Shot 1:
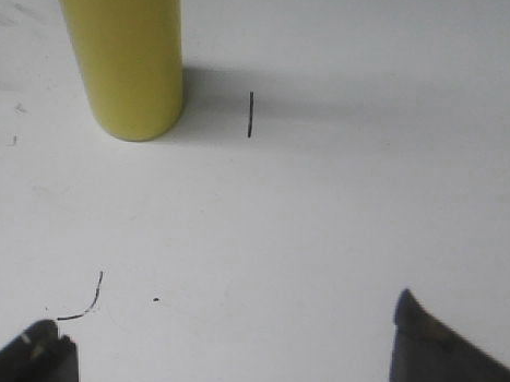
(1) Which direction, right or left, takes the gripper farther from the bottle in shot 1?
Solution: right
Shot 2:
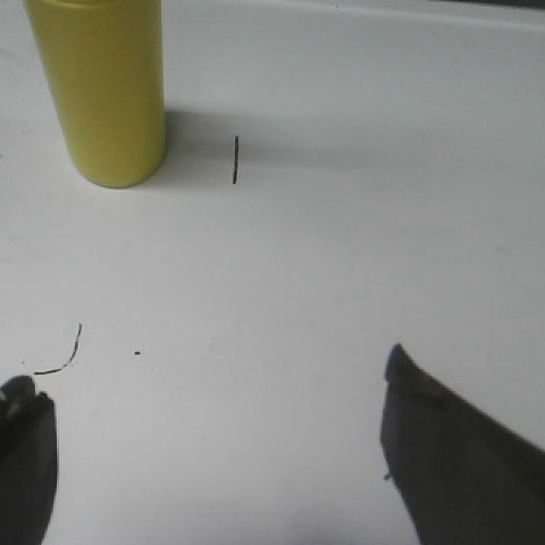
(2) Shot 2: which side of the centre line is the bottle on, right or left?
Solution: left
